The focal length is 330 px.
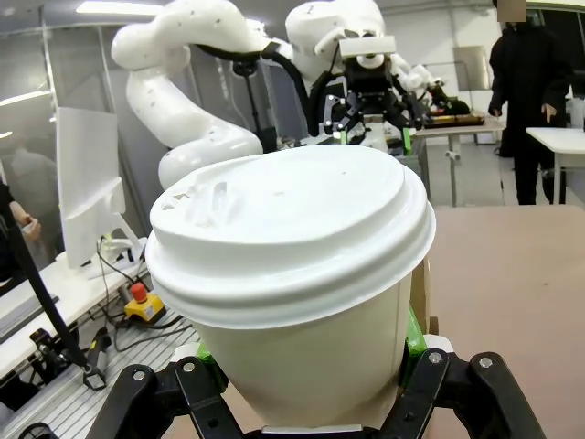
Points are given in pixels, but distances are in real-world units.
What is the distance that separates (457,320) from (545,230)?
312 millimetres

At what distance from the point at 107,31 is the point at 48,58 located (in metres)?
0.739

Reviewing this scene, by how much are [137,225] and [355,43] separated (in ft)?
10.404

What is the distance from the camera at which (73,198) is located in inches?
26.66

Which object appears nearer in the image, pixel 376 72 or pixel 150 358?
pixel 376 72

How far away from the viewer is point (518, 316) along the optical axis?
340 millimetres

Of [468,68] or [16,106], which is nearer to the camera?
[16,106]

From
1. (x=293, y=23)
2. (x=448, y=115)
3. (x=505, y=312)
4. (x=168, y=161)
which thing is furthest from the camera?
(x=448, y=115)

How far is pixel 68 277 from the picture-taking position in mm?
927

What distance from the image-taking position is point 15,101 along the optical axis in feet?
5.994

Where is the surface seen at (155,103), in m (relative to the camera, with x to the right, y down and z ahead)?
(-0.295, -0.269, 0.647)

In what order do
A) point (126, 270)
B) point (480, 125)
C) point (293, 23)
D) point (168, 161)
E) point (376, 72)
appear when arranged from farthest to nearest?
point (480, 125) → point (126, 270) → point (168, 161) → point (293, 23) → point (376, 72)

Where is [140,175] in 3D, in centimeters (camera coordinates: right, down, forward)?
(-154.7, -54.3, 313.7)

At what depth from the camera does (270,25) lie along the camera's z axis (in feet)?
16.442

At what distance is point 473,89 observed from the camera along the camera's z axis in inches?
192.67

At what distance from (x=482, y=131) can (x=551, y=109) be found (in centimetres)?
46.8

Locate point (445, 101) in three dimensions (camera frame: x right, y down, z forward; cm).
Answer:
(97.1, -80.2, 186.4)

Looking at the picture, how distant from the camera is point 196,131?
649mm

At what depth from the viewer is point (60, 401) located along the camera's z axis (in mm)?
547

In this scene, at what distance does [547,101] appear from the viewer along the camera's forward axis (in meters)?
1.368

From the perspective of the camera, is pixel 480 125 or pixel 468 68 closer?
pixel 480 125

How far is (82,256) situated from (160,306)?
240 mm

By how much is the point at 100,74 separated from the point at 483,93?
18.716ft
